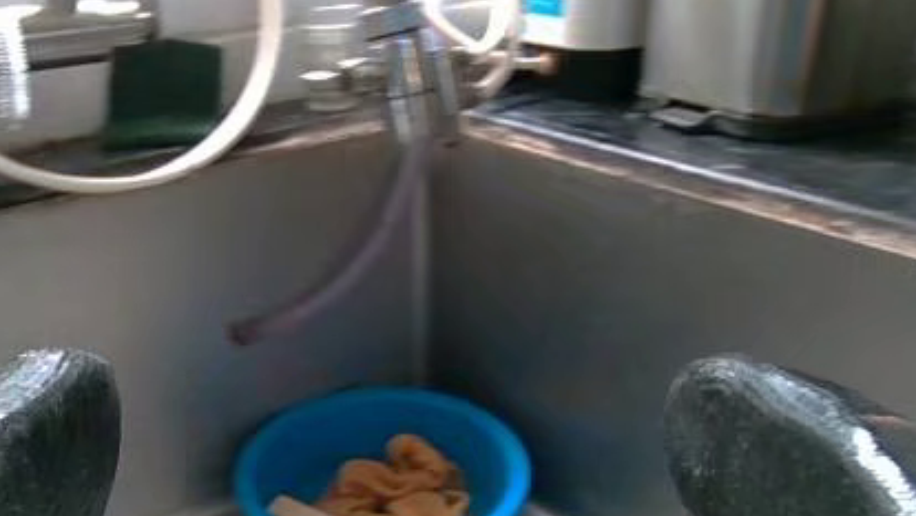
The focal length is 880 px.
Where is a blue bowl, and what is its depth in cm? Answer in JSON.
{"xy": [295, 455], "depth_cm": 54.8}
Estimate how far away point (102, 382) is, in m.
0.097
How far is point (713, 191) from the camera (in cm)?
38.0
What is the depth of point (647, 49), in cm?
47.8
